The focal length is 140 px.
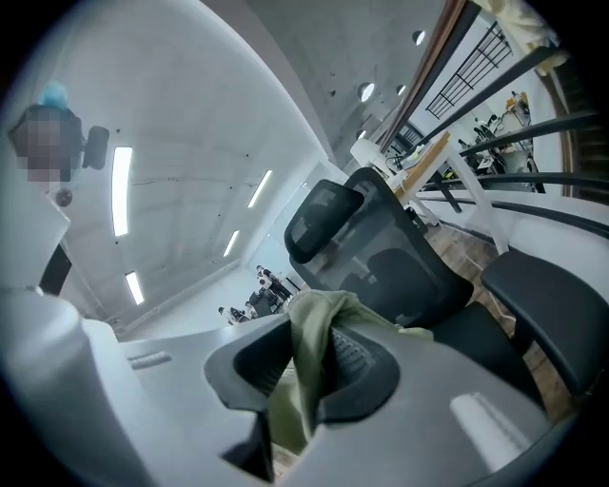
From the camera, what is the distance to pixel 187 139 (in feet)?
5.866

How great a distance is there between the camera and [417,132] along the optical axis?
467.7 cm

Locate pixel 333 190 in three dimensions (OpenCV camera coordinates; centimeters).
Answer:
(9.1, -16.7, 42.8)

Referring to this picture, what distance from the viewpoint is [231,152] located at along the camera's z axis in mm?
2867

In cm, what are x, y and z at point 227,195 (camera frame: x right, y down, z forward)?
(-228.9, -147.1, 391.5)

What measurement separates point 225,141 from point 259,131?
3.004 feet

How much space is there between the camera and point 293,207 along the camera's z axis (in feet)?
15.405

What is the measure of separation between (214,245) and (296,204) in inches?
139.45

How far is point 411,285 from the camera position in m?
0.351

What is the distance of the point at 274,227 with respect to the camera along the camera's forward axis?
5063mm

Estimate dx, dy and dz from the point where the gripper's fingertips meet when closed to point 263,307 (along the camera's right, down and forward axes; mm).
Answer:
(-668, 988, 2105)

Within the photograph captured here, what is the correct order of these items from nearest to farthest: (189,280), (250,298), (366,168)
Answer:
(366,168) → (250,298) → (189,280)

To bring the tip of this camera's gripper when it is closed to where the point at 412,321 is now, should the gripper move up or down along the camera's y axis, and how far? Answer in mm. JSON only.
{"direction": "down", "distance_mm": 182}

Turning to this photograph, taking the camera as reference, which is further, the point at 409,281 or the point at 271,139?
the point at 271,139

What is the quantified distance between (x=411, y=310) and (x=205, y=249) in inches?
232.40

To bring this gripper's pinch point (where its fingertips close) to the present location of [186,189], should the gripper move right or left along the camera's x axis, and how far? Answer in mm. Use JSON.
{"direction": "left", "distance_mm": 2597}

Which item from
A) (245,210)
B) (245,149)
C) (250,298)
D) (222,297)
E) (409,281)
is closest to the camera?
(409,281)

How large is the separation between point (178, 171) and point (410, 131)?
8.916m

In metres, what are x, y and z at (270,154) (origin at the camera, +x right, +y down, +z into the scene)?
(-1.015, -2.727, 3.903)

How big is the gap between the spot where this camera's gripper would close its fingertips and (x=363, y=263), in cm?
40.1

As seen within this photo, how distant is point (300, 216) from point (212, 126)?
10.084ft

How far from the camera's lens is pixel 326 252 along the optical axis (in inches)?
21.55

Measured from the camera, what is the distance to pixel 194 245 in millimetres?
4071

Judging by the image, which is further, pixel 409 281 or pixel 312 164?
pixel 312 164

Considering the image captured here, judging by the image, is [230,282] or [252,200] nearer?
[252,200]

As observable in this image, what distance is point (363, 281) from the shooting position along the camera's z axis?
0.450 m

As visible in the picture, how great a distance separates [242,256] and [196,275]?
78.72 inches
